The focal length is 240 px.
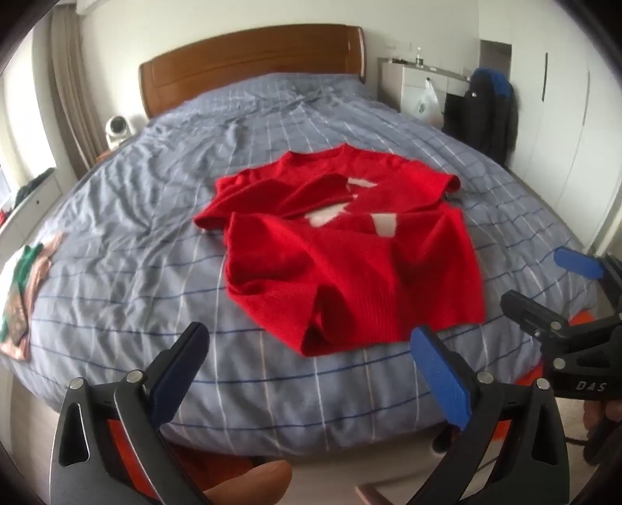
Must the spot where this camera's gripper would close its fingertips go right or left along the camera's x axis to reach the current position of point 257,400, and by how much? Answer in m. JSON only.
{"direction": "left", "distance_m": 0.047}

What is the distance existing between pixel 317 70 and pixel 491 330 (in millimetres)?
1899

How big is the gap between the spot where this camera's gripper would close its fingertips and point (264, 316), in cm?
10.0

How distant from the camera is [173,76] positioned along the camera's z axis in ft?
4.058

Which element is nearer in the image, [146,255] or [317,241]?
[317,241]

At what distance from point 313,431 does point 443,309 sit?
0.180 m

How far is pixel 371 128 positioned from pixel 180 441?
0.837 metres

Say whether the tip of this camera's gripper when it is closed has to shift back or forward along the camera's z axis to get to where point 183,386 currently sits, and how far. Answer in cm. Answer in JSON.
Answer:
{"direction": "back", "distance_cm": 5.3}

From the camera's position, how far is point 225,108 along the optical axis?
111.2 cm

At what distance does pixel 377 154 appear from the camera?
0.486 metres

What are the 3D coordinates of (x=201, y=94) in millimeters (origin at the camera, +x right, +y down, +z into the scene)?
(-747, -1132, 1282)

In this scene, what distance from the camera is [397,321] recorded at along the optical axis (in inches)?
8.23

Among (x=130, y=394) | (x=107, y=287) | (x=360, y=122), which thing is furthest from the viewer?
(x=360, y=122)

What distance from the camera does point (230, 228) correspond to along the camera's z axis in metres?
0.270

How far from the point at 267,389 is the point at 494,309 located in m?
0.276

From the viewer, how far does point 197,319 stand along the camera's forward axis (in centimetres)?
23.3

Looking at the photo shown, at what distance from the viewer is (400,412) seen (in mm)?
188

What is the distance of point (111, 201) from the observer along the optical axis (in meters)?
0.448

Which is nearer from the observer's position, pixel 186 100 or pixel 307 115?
pixel 307 115

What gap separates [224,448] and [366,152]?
0.570 meters

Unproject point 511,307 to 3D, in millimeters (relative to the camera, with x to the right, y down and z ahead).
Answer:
(131, 33, 112)

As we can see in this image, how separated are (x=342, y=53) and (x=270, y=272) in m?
1.920

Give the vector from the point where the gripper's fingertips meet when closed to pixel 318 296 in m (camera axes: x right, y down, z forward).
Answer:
(0.010, 0.003, 0.092)

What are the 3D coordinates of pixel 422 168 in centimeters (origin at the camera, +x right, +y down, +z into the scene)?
(21.8, -16.7, 40.1)

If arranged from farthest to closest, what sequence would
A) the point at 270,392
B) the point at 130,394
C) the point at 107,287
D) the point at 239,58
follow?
the point at 239,58, the point at 107,287, the point at 270,392, the point at 130,394

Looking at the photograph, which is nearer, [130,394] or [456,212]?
[130,394]

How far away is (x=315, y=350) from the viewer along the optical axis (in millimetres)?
203
